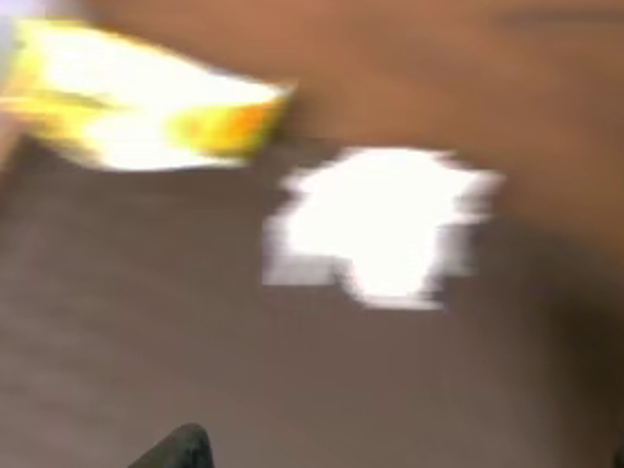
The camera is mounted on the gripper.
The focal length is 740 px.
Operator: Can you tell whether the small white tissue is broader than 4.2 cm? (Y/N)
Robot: Y
